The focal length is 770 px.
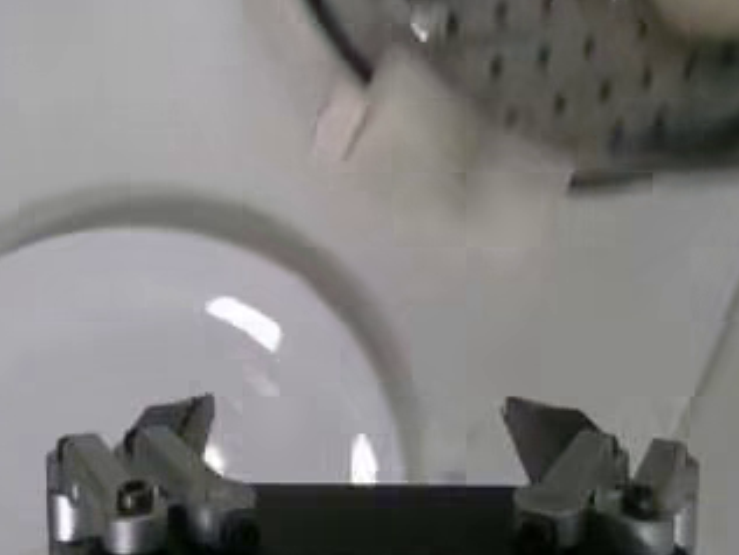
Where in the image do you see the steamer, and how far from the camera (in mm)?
[735, 80], 371 mm

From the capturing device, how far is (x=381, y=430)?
0.470 m

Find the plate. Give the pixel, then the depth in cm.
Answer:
[40, 360], 41.9 cm

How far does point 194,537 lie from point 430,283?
35.5 cm

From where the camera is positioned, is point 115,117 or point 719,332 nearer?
point 115,117

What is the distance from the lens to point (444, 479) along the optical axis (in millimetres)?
510

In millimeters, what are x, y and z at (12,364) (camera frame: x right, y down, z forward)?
(-198, 48, 415)

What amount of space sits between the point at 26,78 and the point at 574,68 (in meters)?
0.294

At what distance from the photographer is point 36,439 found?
1.387 ft

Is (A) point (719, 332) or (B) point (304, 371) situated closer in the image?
(B) point (304, 371)

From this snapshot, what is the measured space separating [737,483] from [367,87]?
383 mm

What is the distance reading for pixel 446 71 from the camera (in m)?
0.265

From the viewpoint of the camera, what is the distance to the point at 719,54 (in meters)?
0.369

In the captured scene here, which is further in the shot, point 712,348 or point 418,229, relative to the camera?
point 712,348

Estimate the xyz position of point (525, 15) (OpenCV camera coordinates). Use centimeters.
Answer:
(7.0, -11.9, 34.4)

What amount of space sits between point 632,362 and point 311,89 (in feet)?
0.952

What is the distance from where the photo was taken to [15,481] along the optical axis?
16.57 inches

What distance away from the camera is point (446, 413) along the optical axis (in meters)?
0.505

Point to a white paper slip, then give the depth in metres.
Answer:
[434,127], 0.273 metres

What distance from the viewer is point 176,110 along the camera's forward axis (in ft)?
1.440
